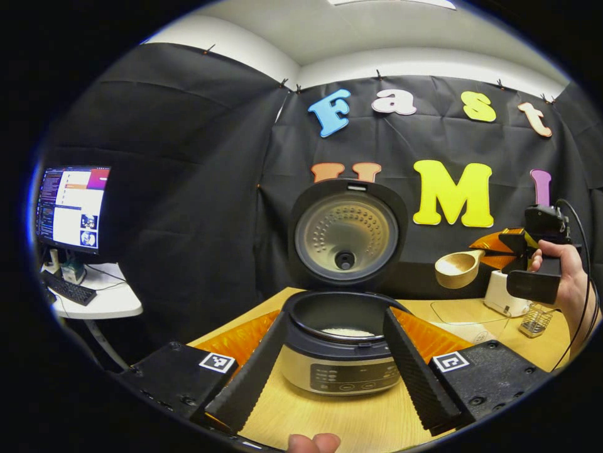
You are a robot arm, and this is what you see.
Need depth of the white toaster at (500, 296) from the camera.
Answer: 37.0 centimetres
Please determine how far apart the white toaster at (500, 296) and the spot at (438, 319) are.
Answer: 26.7 centimetres
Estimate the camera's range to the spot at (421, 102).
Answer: 61.9 centimetres
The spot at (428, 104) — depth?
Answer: 60.2 centimetres
